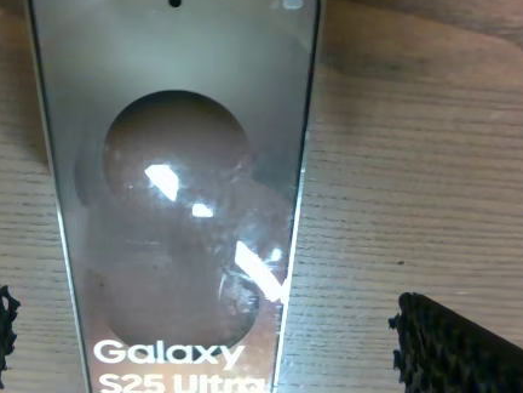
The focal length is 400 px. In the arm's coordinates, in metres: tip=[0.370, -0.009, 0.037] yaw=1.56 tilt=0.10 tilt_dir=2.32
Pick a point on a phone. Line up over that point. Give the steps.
Phone: pixel (174, 57)
Going straight down, the gripper lands at: (202, 235)
Error right in the image ≈ -0.008 m
Error up in the image ≈ 0.056 m
Image right, in the arm's axes = (cos(yaw), sin(yaw)) = (cos(1.56), sin(1.56)) = (0.011, 1.000)
Image up, in the arm's axes = (-sin(yaw), cos(yaw)) = (-1.000, 0.011)
Move = error right * image right + error up * image up = -0.008 * (0.011, 1.000) + 0.056 * (-1.000, 0.011) = (-0.056, -0.007) m
Target = tip + move = (0.370, -0.009) + (-0.056, -0.007) = (0.314, -0.016) m
Length of the move = sqrt((-0.056)^2 + (-0.007)^2) = 0.056 m
Lined up before the move (within 0.02 m)? 0.056 >= 0.02, so no
